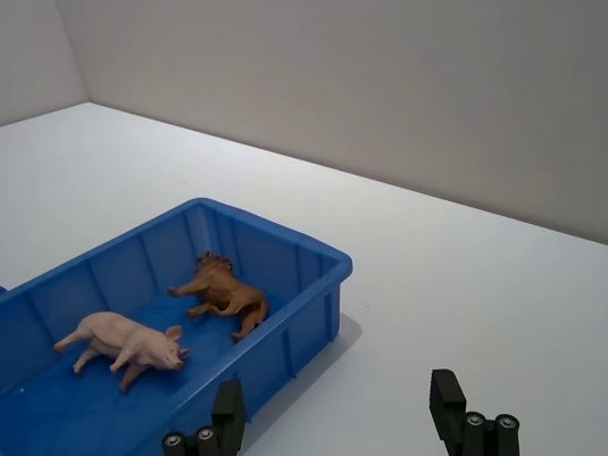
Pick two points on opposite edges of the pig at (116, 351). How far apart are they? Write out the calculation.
Real size ≈ 9.5 cm
Edge pixels: (60, 340), (182, 365)
Apparent size = √((182 − 60)² + (365 − 340)²) = 125 px
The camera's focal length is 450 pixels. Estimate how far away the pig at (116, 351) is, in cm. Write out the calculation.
Distance = focal length × real size ÷ apparent size = 450 × 9.5 ÷ 125 = 34.2 cm
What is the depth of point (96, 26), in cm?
78.2
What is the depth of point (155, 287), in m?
0.400
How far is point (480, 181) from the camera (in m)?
0.523
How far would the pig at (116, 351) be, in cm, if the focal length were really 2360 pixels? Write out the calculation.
Distance = focal length × real size ÷ apparent size = 2360 × 9.5 ÷ 125 = 179.4 cm
